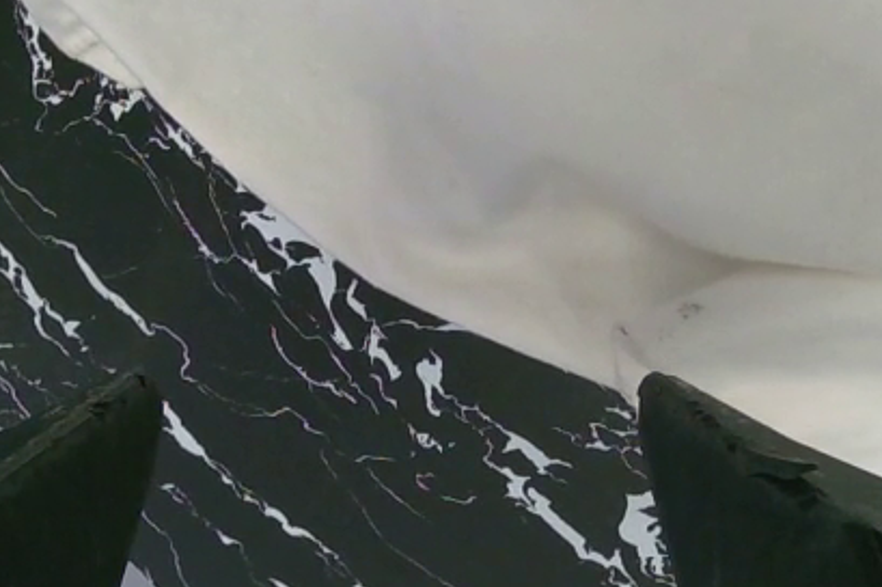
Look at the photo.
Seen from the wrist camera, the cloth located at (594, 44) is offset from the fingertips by 42 mm to the right.
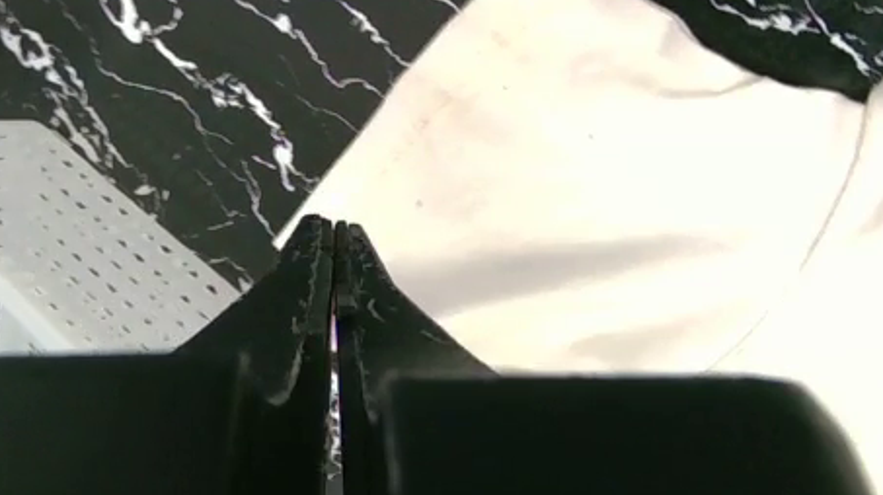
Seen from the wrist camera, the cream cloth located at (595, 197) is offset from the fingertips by 78 mm to the right.
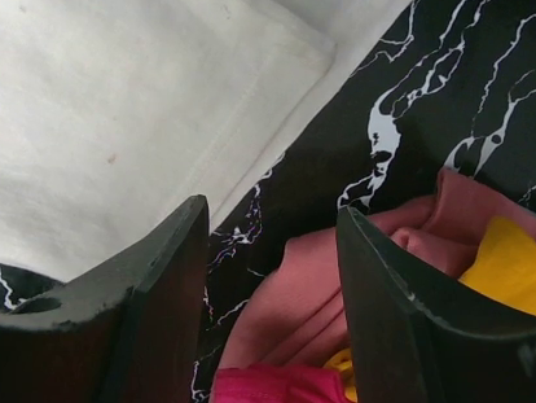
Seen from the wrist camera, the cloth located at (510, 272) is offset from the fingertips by 100 mm to the right.
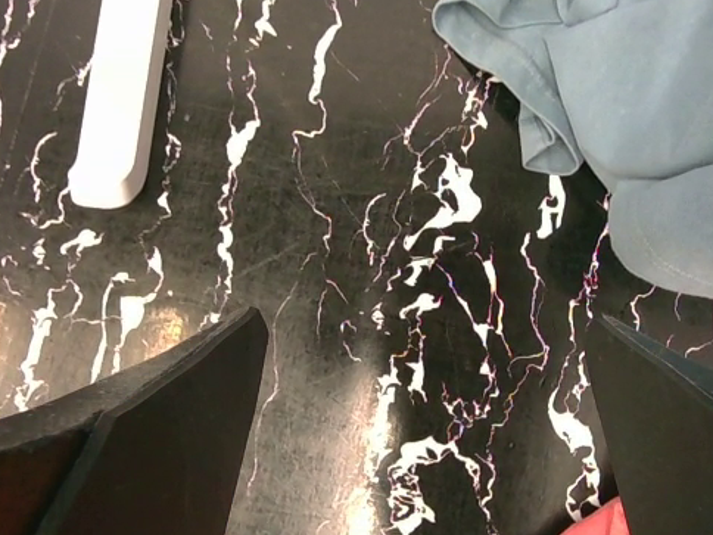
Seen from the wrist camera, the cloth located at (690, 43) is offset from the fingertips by 119 mm to the right.
